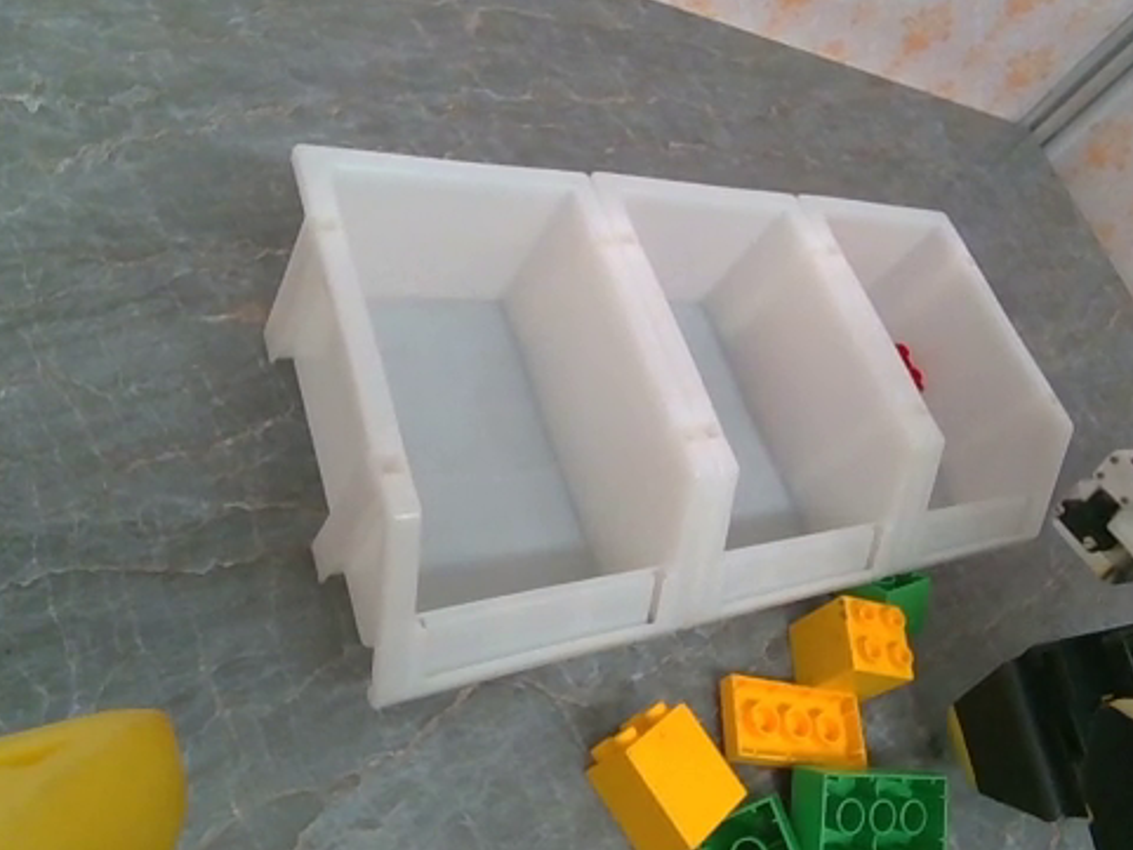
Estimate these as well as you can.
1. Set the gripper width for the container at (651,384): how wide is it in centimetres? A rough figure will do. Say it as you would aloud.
eighteen centimetres
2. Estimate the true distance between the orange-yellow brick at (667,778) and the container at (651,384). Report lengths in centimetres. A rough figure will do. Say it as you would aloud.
fourteen centimetres
